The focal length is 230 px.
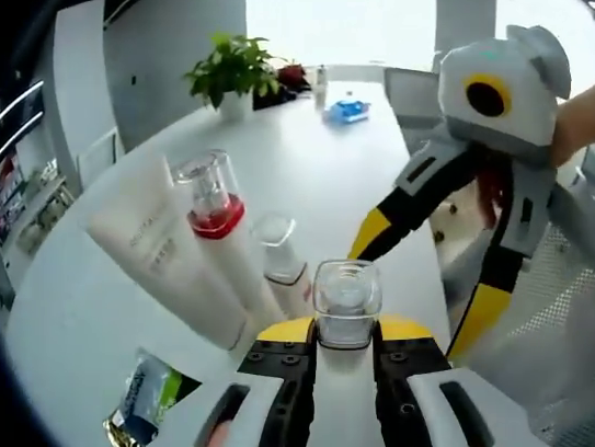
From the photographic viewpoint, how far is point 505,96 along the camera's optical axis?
64mm

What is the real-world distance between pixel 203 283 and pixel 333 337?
3.63 inches

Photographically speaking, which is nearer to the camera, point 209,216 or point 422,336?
point 422,336

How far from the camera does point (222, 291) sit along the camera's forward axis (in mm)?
160

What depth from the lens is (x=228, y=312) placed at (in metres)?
0.164

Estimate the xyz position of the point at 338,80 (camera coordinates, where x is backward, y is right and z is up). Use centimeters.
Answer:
(-176.5, 31.5, 127.3)

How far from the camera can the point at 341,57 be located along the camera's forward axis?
5.535 ft

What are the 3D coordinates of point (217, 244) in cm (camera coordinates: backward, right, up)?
(-15.1, -5.5, -1.4)

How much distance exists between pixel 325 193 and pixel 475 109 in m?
0.295

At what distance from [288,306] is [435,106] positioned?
59.46 inches

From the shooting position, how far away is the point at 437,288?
215mm

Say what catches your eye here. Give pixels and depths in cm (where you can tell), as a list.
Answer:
- small clear-capped bottle (279,251)
- potted plant (236,70): 68.7 cm
- clear cap (345,299)
- red collar (214,207): 14.8 cm
- white round table (323,163): 45.9 cm
- tall white tube (159,245): 10.9 cm

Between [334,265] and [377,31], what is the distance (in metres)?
2.255

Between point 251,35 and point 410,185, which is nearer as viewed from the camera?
point 410,185

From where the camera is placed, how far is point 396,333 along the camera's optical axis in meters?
0.083

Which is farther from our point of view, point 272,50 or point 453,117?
point 272,50

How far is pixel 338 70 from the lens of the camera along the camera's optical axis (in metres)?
1.710

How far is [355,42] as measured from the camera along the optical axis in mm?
1556
